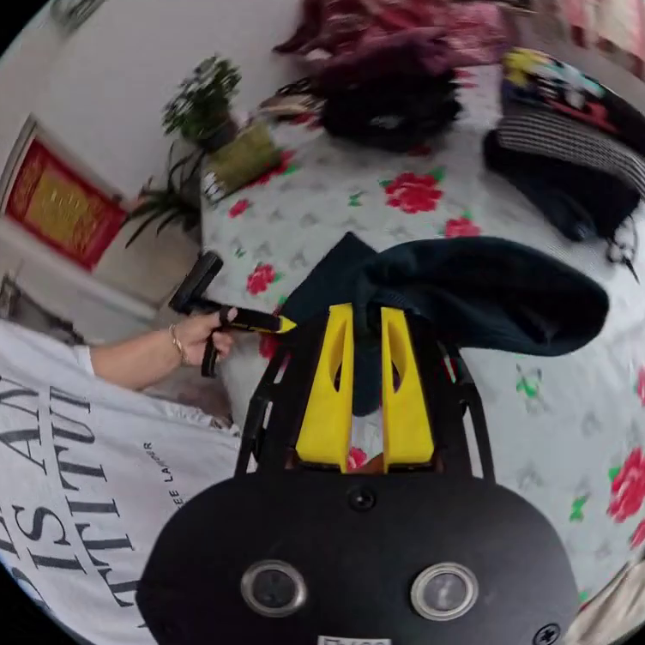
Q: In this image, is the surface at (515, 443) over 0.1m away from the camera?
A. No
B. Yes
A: B. Yes
